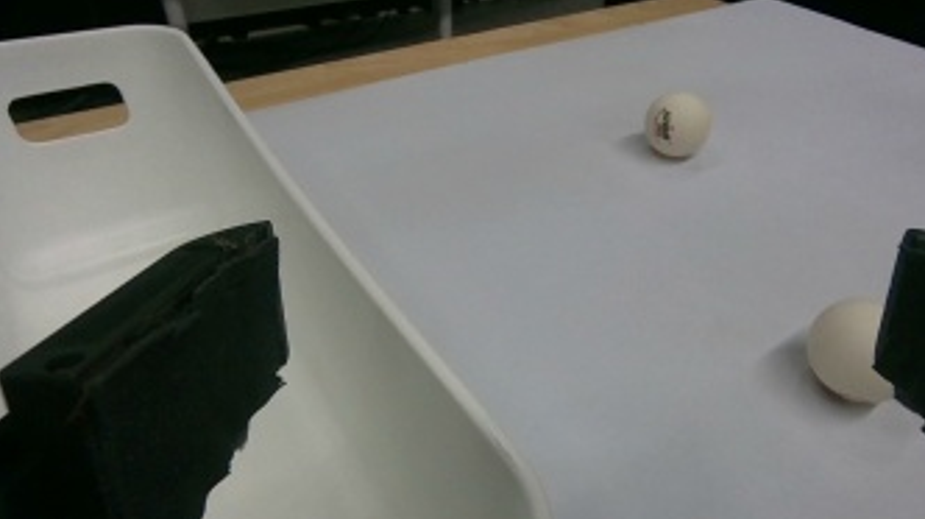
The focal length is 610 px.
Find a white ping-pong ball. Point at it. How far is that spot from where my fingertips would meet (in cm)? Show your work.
Where the fingertips would meet: at (575, 267), depth ≈ 11.4 cm
White ping-pong ball: at (845, 327), depth ≈ 22.5 cm
Forward = object depth - fingertip depth = 22.5 - 11.4 = 11.1 cm
Right of the fingertips ≈ 11.1 cm
Down from the fingertips ≈ 3.0 cm
Straight-line distance = √(forward² + right² + down²) = √(11.1² + 11.1² + 3.0²) = 16.0 cm
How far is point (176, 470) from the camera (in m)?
0.065
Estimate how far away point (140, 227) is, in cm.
28.4
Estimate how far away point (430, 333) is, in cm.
25.2
